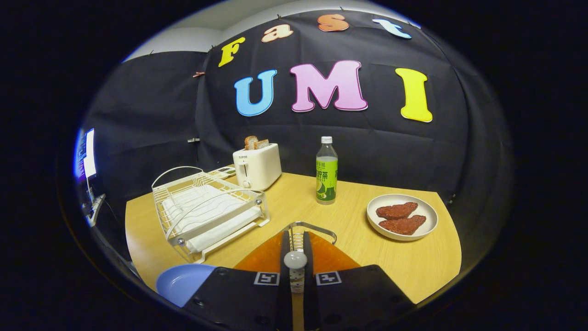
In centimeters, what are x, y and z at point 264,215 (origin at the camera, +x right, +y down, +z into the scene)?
(-8.6, 12.9, 36.8)

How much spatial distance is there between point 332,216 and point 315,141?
0.401 metres

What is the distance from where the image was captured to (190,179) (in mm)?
536

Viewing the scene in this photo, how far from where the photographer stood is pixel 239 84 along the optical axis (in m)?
0.702

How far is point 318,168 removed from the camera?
391 mm

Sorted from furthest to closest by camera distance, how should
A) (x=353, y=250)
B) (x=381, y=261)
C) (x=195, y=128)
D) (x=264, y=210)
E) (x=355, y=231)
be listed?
(x=195, y=128), (x=264, y=210), (x=355, y=231), (x=353, y=250), (x=381, y=261)

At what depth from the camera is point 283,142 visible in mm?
709

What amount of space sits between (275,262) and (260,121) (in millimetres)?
757

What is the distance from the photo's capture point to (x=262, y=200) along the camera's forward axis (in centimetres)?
33.1

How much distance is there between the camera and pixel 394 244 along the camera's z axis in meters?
0.212

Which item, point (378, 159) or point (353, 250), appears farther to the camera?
point (378, 159)

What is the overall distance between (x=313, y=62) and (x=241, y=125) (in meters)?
0.546

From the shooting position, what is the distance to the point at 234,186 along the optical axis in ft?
1.283

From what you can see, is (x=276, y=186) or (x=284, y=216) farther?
(x=276, y=186)

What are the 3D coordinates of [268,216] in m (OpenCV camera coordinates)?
(-0.075, 0.129, 0.355)

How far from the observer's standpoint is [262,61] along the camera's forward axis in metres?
0.602

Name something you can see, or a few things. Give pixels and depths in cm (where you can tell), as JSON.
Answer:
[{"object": "blue plate", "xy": [181, 281]}, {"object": "wooden counter", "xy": [413, 266]}, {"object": "clear bottle", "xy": [327, 170]}, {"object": "white toaster", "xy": [257, 166], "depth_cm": 47.5}, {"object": "white wire dish rack", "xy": [208, 208]}, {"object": "spoon", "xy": [295, 259], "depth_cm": 8.3}]

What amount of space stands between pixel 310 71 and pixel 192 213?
77.2 centimetres
